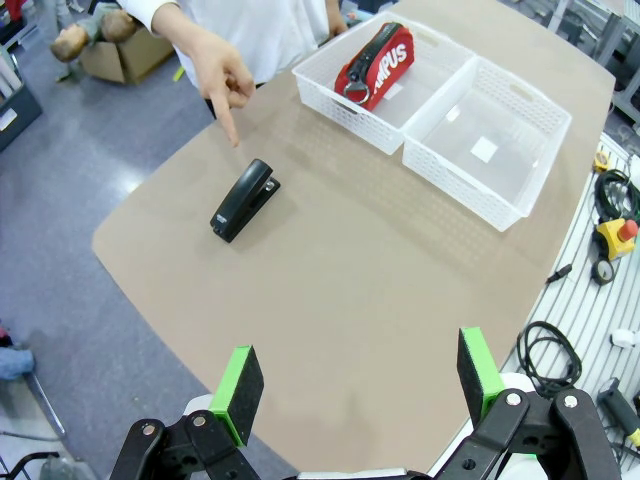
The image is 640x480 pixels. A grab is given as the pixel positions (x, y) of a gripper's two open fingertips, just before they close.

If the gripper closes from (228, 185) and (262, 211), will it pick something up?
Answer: Yes

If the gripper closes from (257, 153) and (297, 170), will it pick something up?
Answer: No

